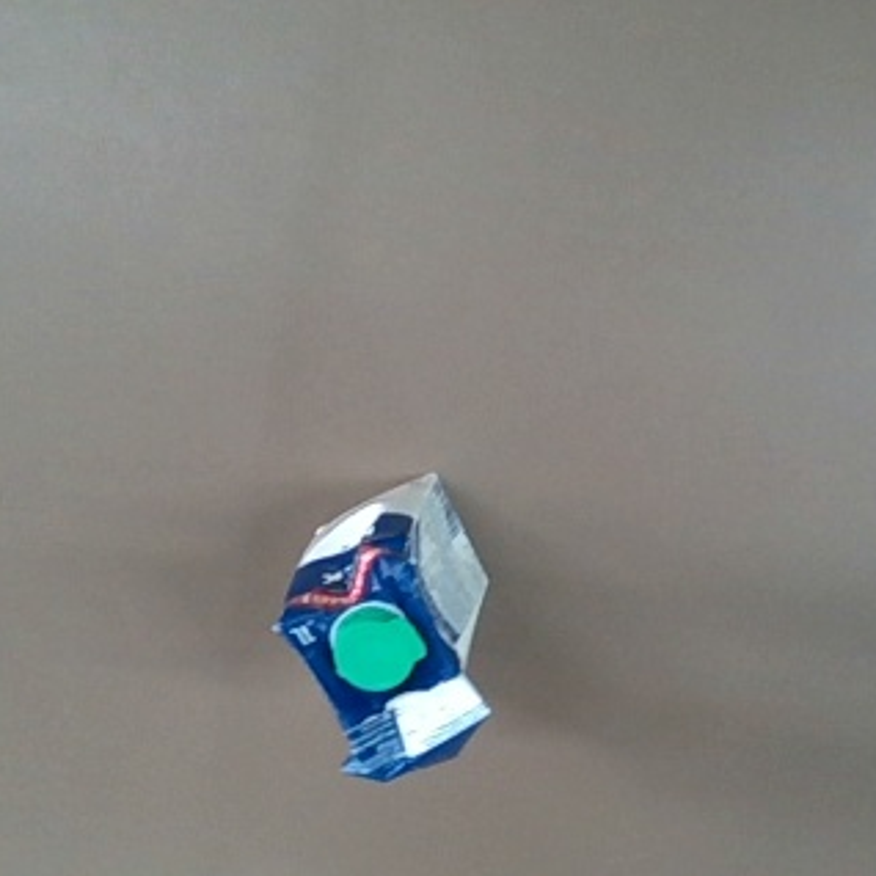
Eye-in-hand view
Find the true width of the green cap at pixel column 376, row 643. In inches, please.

Approx. 1.3 inches.

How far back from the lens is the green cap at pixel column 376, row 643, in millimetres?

Approx. 396 millimetres.

